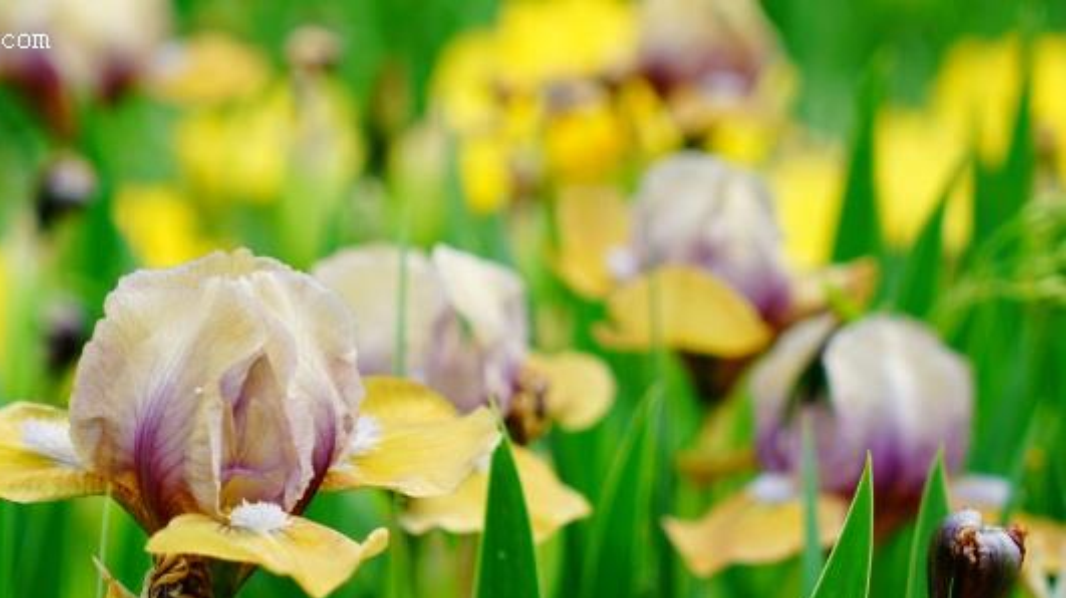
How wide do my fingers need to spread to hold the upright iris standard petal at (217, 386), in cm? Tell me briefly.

Approximately 3.4 cm.

